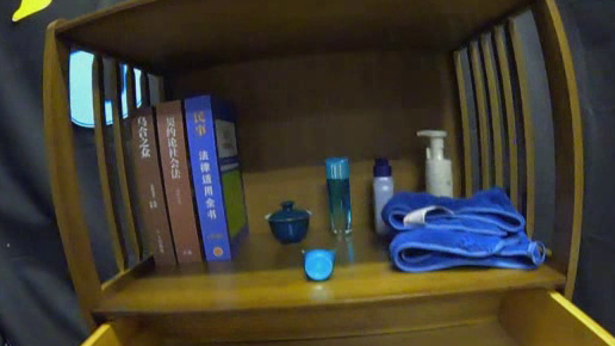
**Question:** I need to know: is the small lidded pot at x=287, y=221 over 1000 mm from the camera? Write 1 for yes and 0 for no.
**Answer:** 0

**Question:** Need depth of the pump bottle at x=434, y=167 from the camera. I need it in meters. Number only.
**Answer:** 0.595

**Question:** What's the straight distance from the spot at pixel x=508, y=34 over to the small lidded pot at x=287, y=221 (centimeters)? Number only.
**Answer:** 48.4

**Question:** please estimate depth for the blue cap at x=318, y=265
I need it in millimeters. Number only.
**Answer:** 411

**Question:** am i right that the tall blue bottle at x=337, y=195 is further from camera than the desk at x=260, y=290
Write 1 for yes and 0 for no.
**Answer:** 1

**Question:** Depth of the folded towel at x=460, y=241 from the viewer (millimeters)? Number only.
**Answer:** 382

